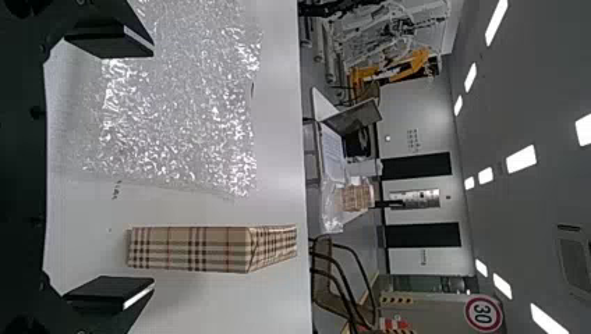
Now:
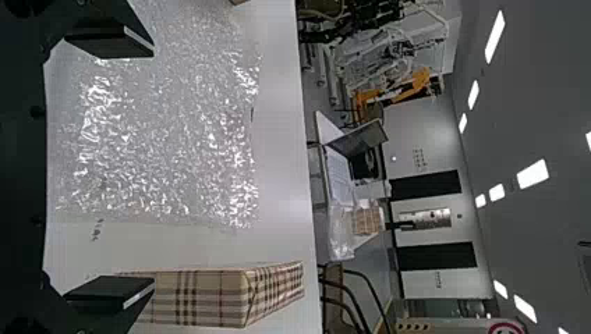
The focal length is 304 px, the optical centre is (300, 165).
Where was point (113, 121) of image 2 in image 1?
[130, 93]
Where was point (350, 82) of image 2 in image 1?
[348, 59]
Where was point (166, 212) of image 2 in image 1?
[175, 177]
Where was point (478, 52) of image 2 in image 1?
[479, 35]
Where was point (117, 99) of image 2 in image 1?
[134, 72]
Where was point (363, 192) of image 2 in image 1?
[354, 170]
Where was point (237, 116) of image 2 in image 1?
[238, 91]
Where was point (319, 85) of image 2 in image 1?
[317, 61]
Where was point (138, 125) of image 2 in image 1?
[151, 97]
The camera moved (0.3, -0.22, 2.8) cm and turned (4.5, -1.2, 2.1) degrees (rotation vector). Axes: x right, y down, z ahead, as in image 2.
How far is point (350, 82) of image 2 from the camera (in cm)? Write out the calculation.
In image 1: (348, 59)
Lens distortion: small
Corrected for the turn = (348, 59) rotated by (-4.5, 1.2, -2.1) degrees = (350, 83)
Parallax in y = 83 - 82 = 1 px, too small to triangulate
Depth ~ 570.6 cm
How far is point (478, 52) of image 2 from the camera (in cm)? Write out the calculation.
In image 1: (479, 35)
Lens distortion: small
Corrected for the turn = (479, 35) rotated by (-4.5, 1.2, -2.1) degrees = (478, 55)
Parallax in y = 55 - 52 = 3 px, too small to triangulate
Depth ~ 614.7 cm
